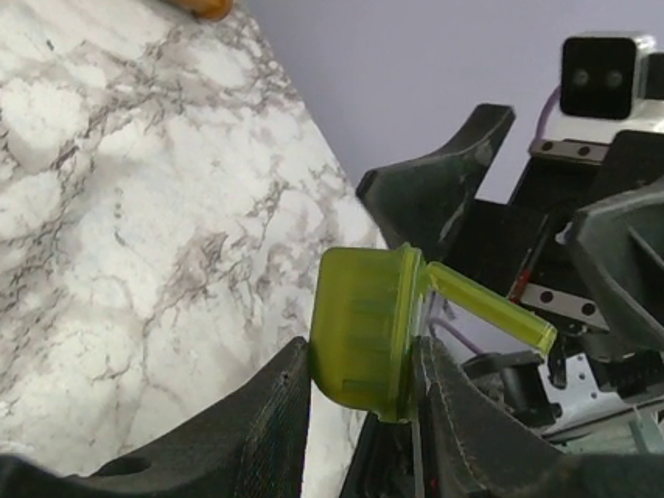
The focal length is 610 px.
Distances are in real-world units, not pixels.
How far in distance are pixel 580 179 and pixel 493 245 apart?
0.187ft

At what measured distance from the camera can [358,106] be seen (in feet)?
2.483

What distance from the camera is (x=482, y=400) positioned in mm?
99

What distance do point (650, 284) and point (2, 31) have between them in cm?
37.8

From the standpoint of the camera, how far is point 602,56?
29.2cm

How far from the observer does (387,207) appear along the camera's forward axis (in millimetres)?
244

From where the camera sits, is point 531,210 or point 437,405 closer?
point 437,405

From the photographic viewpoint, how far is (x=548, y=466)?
0.069 metres

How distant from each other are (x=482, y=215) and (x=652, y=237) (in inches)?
3.46

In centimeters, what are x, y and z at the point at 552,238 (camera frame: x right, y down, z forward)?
(10.4, -0.5, 28.0)

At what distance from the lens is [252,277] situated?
49.1 centimetres

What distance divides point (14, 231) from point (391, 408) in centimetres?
26.4

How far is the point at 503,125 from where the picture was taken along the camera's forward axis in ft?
0.982

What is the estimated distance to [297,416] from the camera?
0.113 meters

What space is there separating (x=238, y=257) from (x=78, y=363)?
0.595 ft

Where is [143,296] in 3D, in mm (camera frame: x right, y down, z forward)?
(-114, 29, 384)

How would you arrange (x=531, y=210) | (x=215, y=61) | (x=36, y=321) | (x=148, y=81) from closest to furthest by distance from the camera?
(x=531, y=210)
(x=36, y=321)
(x=148, y=81)
(x=215, y=61)

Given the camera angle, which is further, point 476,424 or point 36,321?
point 36,321

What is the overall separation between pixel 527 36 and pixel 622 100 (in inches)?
16.87

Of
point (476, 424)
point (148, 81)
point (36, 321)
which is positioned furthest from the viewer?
point (148, 81)

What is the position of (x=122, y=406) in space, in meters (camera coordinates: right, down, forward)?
(-0.112, 0.085, 0.335)

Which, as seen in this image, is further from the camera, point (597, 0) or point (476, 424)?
point (597, 0)

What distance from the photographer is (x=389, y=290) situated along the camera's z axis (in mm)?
135
